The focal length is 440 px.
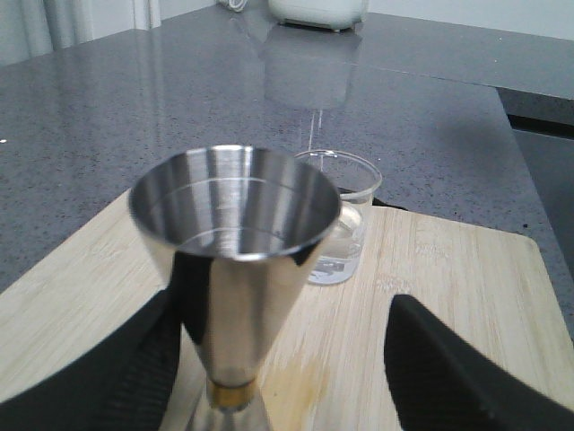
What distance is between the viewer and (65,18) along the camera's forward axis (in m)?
0.662

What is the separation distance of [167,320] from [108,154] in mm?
326

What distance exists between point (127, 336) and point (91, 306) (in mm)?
148

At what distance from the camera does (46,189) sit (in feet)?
1.098

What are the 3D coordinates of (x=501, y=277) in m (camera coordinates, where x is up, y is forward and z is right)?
(-0.047, 0.265, 0.127)

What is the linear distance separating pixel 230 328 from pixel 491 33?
122.9 cm

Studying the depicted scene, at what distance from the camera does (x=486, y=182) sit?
1.350 feet

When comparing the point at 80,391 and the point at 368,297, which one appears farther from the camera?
the point at 368,297

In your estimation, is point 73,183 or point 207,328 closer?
point 207,328

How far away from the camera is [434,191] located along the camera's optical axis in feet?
1.271

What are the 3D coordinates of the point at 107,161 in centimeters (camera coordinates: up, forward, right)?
(3.1, 38.1, -15.5)

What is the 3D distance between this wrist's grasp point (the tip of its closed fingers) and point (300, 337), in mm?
102

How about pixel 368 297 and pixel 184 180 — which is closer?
pixel 184 180

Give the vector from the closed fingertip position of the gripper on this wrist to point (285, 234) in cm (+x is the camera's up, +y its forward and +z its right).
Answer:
(2.3, 0.3, 0.0)

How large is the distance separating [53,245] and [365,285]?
0.195m

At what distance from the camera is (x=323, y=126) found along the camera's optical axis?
0.497 metres

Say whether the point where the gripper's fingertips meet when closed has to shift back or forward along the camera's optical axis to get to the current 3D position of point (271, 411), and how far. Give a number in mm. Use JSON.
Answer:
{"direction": "forward", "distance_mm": 63}

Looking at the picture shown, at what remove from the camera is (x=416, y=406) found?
9.6cm

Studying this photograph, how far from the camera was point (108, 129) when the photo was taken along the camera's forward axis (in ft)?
1.431

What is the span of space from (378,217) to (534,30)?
1.120 meters

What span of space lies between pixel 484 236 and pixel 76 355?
25.2cm

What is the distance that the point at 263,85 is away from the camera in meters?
0.600

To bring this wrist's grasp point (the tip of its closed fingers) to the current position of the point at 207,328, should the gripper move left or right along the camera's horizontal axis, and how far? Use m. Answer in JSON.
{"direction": "left", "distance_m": 0.017}

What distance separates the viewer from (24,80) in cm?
53.1

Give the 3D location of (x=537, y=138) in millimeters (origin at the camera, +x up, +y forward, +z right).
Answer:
(94, 713, 400)

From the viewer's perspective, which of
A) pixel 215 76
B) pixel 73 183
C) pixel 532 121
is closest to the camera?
pixel 73 183

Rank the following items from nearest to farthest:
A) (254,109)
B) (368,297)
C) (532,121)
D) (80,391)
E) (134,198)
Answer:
(80,391) → (134,198) → (368,297) → (254,109) → (532,121)
